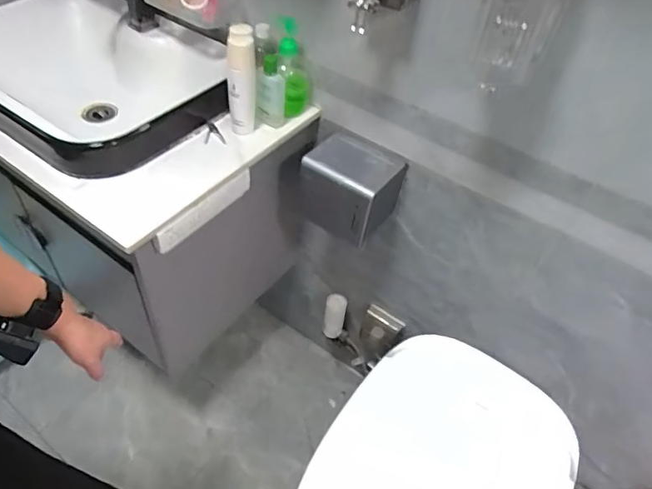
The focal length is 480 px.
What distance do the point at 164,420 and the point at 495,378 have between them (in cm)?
86.5

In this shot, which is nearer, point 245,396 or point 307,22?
point 307,22

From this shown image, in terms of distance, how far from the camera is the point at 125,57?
1.033 m

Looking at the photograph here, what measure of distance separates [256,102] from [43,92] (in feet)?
1.826

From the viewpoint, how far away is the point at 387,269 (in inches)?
44.06

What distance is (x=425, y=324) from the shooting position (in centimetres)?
113.5

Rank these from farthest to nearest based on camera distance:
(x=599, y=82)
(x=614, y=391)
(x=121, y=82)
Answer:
(x=121, y=82)
(x=614, y=391)
(x=599, y=82)

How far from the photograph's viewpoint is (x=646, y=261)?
2.501 ft

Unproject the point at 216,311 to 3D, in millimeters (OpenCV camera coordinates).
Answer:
(-237, 143, 1005)

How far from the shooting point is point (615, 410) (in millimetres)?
969

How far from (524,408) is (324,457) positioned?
0.374m

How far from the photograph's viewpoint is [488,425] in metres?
0.886

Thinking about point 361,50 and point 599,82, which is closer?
point 599,82

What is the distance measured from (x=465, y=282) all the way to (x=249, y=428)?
2.402 feet

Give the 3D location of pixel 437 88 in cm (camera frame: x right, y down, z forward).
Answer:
(17.1, -24.2, 77.4)

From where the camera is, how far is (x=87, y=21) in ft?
3.401

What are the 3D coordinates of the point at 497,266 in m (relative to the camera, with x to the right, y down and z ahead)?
(0.325, 0.044, 0.946)

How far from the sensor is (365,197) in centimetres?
83.0

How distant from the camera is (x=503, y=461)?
2.810 feet

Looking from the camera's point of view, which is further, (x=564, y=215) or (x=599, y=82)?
(x=564, y=215)

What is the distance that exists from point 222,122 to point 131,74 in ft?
1.100

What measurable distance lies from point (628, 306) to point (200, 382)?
106.6 centimetres

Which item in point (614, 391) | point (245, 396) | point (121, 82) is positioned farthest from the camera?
point (245, 396)
